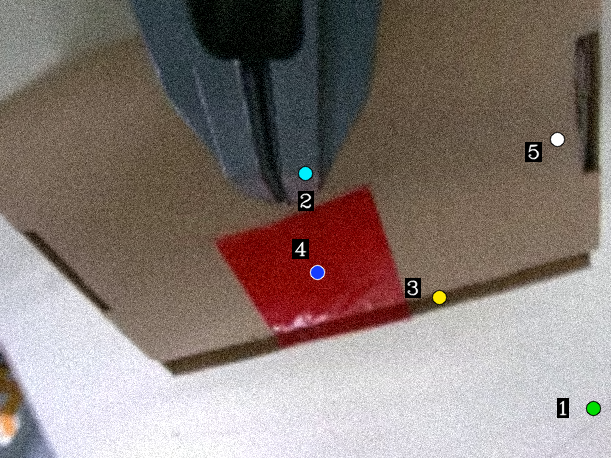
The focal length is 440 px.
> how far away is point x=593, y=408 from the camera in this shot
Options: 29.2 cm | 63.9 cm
29.2 cm
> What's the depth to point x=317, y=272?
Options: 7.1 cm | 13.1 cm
13.1 cm
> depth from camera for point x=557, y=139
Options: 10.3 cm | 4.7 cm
10.3 cm
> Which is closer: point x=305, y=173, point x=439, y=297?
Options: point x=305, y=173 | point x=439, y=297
point x=305, y=173
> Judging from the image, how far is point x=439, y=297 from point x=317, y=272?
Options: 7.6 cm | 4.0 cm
4.0 cm
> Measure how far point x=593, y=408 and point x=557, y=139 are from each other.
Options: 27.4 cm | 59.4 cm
27.4 cm
